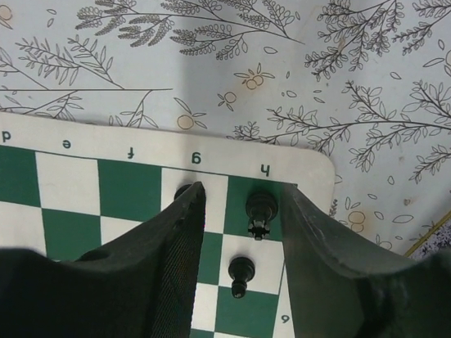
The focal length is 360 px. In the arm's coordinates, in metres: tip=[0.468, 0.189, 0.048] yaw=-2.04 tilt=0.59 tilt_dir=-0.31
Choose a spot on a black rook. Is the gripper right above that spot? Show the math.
Black rook: at (261, 210)
Spot straight below the gripper: (251, 158)
Offset right in the picture ~ 0.007 m
Offset up in the picture ~ -0.025 m
Picture right, in the arm's axes = (cos(yaw), sin(yaw)) = (cos(-2.04), sin(-2.04)) = (-0.452, -0.892)
Picture up, in the arm's axes = (-sin(yaw), cos(yaw)) = (0.892, -0.452)
Move = offset right * picture right + offset up * picture up = 0.007 * (-0.452, -0.892) + (-0.025) * (0.892, -0.452) = (-0.025, 0.005) m
Target = tip + move = (0.468, 0.189) + (-0.025, 0.005) = (0.443, 0.194) m
Distance to move = sqrt((-0.025)**2 + 0.005**2) = 0.025 m
Lined up (within 0.02 m)? 0.025 >= 0.02, so no
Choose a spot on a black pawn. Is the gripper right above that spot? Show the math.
Black pawn: at (241, 273)
Spot straight below the gripper: (251, 158)
Offset right in the picture ~ -0.005 m
Offset up in the picture ~ -0.068 m
Picture right, in the arm's axes = (cos(yaw), sin(yaw)) = (cos(-2.04), sin(-2.04)) = (-0.452, -0.892)
Picture up, in the arm's axes = (-sin(yaw), cos(yaw)) = (0.892, -0.452)
Move = offset right * picture right + offset up * picture up = -0.005 * (-0.452, -0.892) + (-0.068) * (0.892, -0.452) = (-0.058, 0.035) m
Target = tip + move = (0.468, 0.189) + (-0.058, 0.035) = (0.410, 0.224) m
Distance to move = sqrt((-0.058)**2 + 0.035**2) = 0.068 m
Lined up (within 0.02 m)? 0.068 >= 0.02, so no
